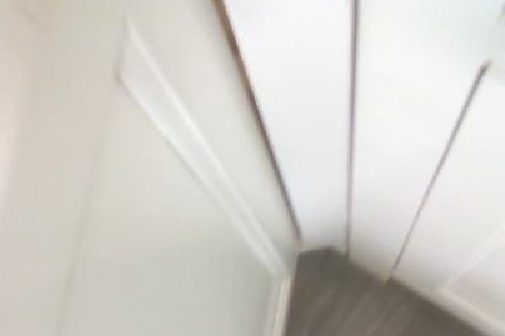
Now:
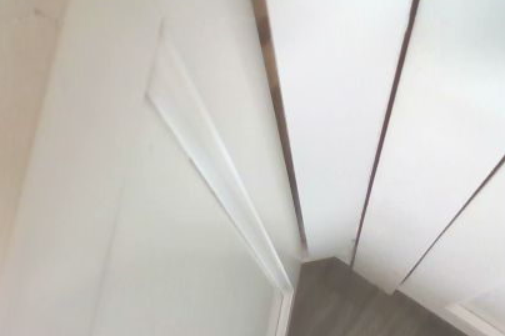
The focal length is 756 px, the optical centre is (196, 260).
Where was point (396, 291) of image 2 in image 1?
[391, 278]
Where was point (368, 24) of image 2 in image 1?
[317, 21]
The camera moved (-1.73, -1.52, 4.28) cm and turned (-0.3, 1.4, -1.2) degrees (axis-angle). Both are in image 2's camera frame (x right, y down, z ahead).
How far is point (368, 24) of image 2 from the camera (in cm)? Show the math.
In image 1: (317, 21)
Lens distortion: small
With the camera's turn undone = (317, 21) rotated by (0.3, -1.4, 1.2) degrees = (303, 20)
Parallax in x = 303 - 368 = -65 px
Pixels from centre = 303 - 196 = 107 px
Depth = (focal length * move right - pixels from centre * move ahead) / parallax = (756 * (-1.73) - 107 * 4.28) / (-65) = (-1307.88 - 457.96) / (-65) = -1765.84 / (-65) = 27.2 cm
